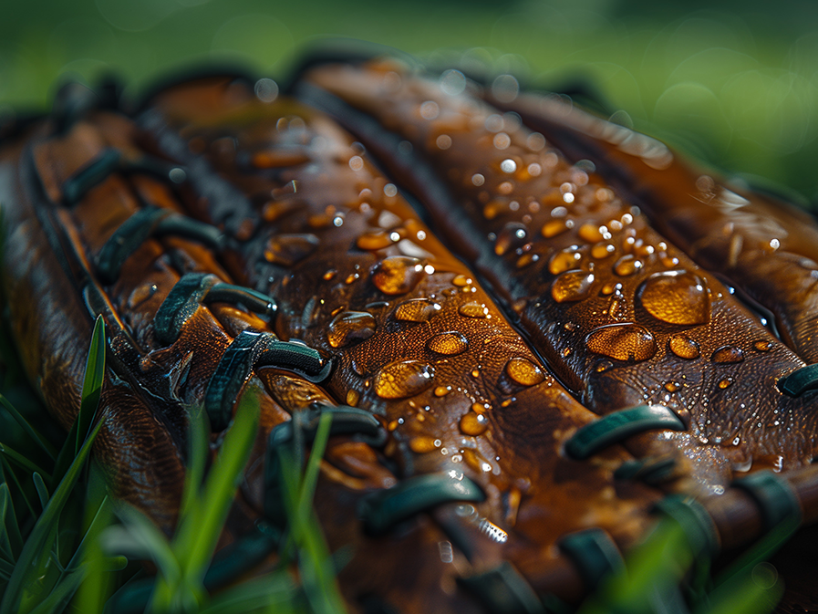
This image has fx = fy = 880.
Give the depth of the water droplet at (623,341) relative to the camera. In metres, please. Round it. 0.12 metres from the camera.
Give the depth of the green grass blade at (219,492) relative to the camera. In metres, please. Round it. 0.09 metres from the camera.
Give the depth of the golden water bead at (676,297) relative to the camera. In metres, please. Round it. 0.13 metres from the camera.
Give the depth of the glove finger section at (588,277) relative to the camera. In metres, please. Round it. 0.13 metres from the camera.
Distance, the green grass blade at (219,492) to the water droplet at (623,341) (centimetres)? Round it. Roughly 6 centimetres in a straight line.
